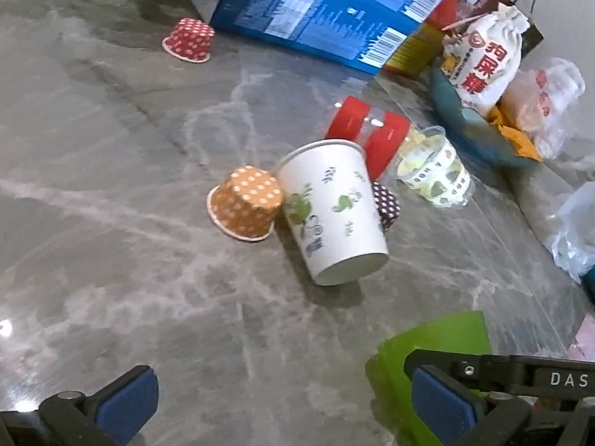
width (the white paper cup at (330, 209)) ... 5.9 cm
the white paper cup at (330, 209) length estimate ... 9.5 cm
